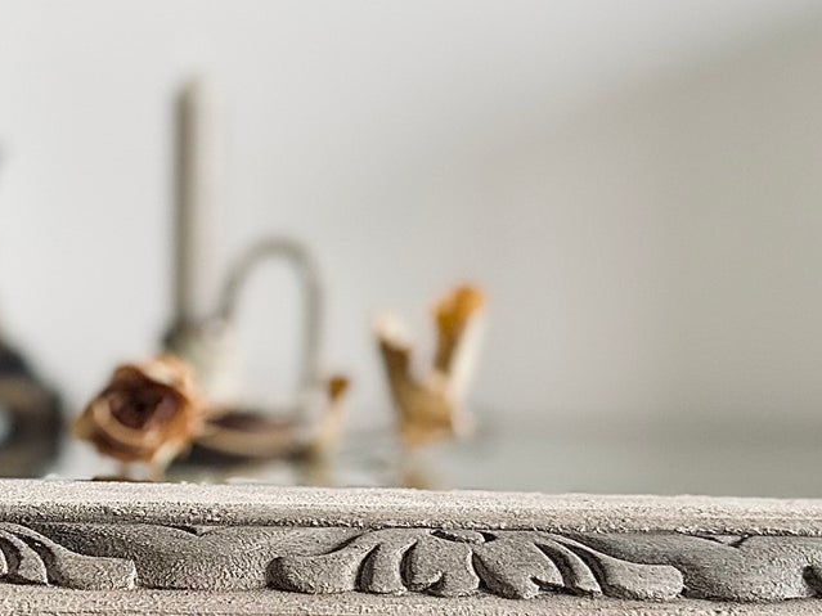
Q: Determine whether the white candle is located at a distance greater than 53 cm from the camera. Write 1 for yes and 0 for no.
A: 1
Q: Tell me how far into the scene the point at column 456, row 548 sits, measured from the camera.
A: about 56.9 cm
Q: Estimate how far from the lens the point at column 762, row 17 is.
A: about 109.9 cm
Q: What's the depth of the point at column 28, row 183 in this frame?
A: about 108.1 cm
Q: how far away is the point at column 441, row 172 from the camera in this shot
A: about 108.9 cm
